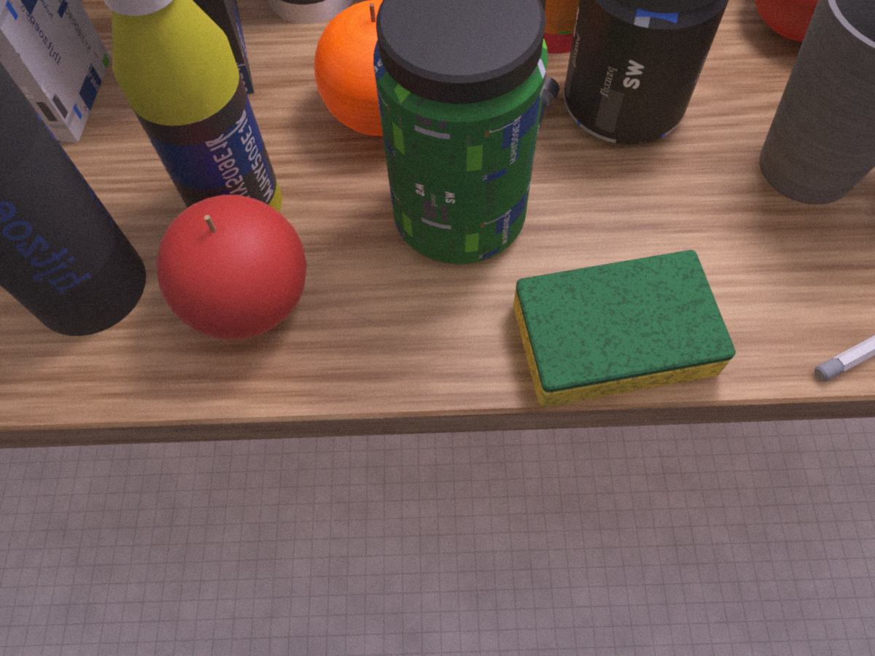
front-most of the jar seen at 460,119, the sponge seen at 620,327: the jar
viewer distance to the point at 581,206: 41.2 centimetres
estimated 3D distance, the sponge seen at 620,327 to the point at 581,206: 9.2 centimetres
